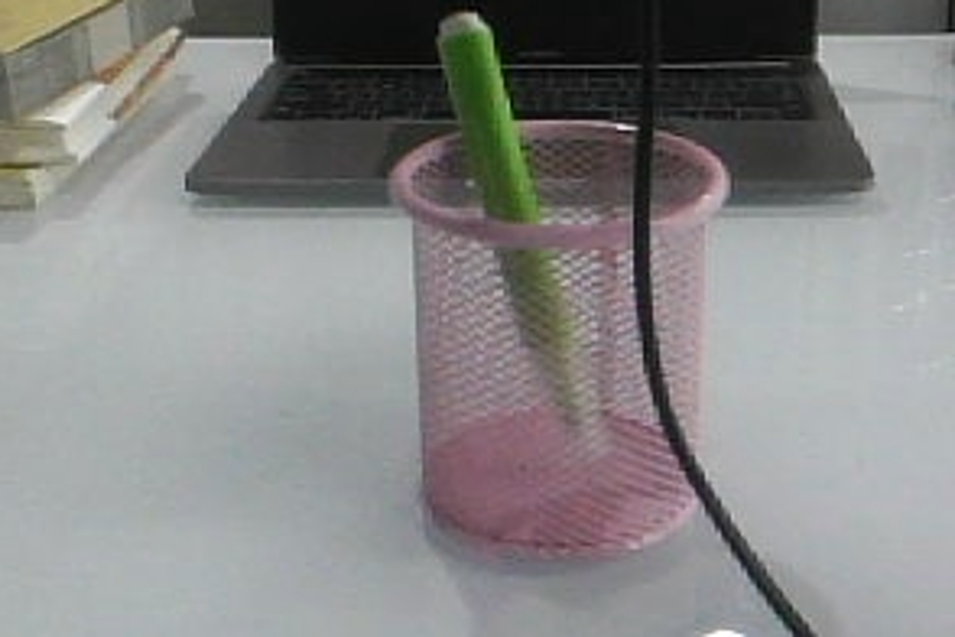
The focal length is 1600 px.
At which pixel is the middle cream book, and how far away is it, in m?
(56, 128), 0.698 m
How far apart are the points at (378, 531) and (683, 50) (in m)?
0.491
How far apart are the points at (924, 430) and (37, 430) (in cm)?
28.4
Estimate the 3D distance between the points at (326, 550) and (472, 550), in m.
0.044
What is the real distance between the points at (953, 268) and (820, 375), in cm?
11.4
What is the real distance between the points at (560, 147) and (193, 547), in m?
0.155
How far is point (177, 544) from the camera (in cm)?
45.1
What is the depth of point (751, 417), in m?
0.520
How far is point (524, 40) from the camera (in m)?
0.886
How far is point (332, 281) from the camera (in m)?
0.626
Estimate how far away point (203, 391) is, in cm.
53.8
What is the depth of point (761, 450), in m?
0.500
